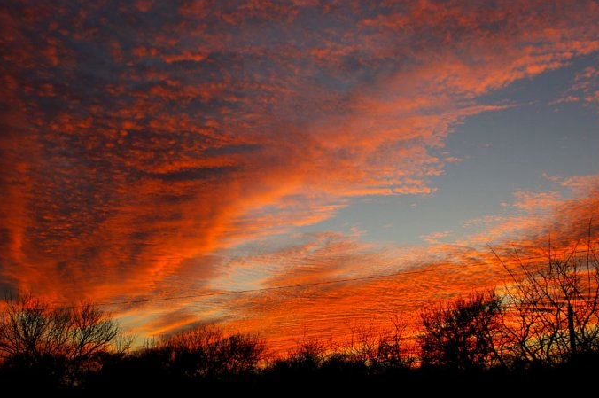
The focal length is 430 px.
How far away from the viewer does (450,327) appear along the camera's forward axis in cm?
2921

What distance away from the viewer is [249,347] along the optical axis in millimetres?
57803

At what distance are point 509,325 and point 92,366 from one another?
147ft

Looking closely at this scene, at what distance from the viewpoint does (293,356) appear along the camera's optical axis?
52.2 meters

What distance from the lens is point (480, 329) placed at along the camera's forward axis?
6.50 metres

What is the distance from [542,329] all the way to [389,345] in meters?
27.4

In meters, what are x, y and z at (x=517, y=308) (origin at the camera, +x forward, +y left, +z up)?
(6.32, -3.25, -1.61)

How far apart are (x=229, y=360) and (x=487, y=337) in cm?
5409

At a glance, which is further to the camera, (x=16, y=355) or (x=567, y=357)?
(x=16, y=355)

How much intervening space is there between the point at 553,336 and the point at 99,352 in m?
45.5

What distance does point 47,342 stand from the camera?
40.3 m

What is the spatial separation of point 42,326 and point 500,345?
4505 centimetres

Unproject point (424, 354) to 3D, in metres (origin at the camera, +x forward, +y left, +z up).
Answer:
(24.66, -7.29, -8.94)

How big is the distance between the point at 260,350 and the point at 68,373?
81.9 ft

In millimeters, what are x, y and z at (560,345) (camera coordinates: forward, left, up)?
(5588, -3457, -1921)

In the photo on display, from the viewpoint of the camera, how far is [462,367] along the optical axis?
880 cm

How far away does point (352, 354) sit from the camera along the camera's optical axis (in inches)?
1515

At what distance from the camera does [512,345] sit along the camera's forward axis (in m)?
6.06

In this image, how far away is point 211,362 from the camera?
2120 inches
